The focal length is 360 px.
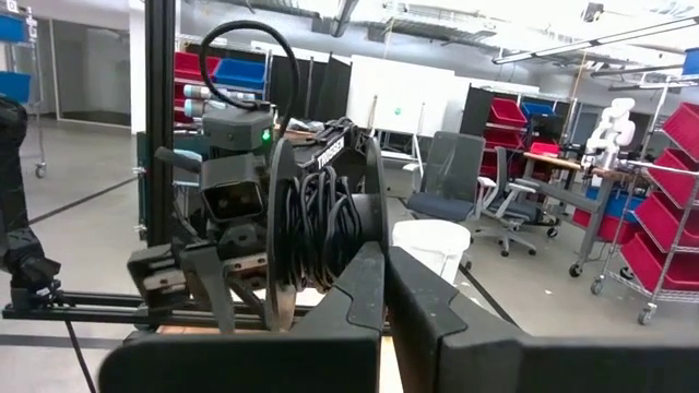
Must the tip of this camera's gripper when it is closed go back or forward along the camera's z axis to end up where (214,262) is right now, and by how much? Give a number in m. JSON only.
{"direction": "forward", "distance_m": 0.162}

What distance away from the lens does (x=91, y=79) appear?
5.42m

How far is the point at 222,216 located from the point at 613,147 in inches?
139.32

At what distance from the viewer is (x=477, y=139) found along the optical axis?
2.99 m

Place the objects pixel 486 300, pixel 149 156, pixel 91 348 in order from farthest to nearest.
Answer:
pixel 486 300
pixel 91 348
pixel 149 156

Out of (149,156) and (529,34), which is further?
(529,34)

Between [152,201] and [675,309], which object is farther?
[675,309]

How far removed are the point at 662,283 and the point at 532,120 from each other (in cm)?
241.2

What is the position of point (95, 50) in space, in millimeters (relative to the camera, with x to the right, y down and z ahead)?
(-3908, -2262, 5345)

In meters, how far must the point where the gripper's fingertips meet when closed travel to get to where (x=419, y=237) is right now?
1.82

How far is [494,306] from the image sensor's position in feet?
8.22

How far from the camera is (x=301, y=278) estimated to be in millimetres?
123

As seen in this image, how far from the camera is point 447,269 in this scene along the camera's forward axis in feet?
6.38

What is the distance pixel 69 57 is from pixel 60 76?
0.34m

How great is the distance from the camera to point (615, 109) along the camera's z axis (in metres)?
2.89

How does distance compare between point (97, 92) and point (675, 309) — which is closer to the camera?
point (675, 309)

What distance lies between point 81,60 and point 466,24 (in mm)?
5817

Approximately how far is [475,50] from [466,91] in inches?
40.88

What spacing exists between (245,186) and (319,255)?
0.589 feet

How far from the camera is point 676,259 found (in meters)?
2.54

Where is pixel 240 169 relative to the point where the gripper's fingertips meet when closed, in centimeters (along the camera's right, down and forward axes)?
(-9.9, -4.2, 17.3)

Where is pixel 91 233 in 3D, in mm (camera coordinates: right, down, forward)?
(-2003, 266, 2696)

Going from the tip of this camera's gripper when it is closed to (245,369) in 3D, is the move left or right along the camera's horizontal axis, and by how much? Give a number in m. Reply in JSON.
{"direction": "left", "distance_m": 0.021}

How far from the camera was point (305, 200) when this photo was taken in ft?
0.40

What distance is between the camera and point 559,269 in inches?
129.87

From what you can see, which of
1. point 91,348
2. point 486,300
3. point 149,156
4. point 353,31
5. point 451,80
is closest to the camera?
point 149,156

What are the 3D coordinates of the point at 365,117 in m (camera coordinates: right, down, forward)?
(0.196, -1.121, 4.877)
